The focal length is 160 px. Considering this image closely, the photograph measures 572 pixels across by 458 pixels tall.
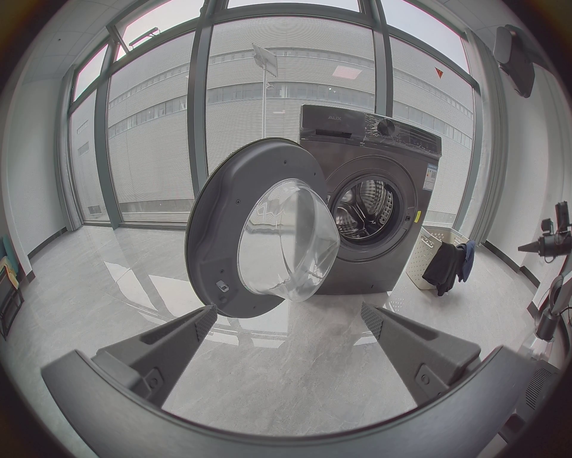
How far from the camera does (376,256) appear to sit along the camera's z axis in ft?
2.13

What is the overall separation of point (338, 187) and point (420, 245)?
742mm

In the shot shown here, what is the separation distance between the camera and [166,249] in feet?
3.57

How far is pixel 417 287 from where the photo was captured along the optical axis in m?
0.78

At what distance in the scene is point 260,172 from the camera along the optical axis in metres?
0.25

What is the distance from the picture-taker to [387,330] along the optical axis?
2.54 inches

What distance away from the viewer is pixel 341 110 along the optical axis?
0.41 m

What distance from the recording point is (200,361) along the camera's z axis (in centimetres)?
43.5

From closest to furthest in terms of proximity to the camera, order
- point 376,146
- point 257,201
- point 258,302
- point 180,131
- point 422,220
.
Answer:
point 257,201
point 258,302
point 376,146
point 422,220
point 180,131

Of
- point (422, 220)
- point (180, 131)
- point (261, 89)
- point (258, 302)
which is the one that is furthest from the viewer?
point (180, 131)

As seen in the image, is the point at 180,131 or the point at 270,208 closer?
the point at 270,208

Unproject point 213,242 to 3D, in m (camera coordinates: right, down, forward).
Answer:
(-0.111, 0.021, 0.227)

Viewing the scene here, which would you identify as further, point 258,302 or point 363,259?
point 363,259

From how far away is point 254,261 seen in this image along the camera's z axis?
0.29 meters

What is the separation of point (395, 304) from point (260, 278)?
2.704 feet

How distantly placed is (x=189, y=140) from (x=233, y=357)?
140.6cm

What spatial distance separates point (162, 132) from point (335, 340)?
1.95m

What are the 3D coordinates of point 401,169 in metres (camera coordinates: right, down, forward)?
(0.435, -0.223, 0.475)

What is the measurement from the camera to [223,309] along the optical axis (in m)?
0.28

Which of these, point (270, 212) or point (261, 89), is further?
point (261, 89)

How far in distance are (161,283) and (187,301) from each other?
10.39 inches

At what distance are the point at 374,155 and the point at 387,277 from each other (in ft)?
1.99

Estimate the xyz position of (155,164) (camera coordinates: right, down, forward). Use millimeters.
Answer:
(-1258, -626, 1162)
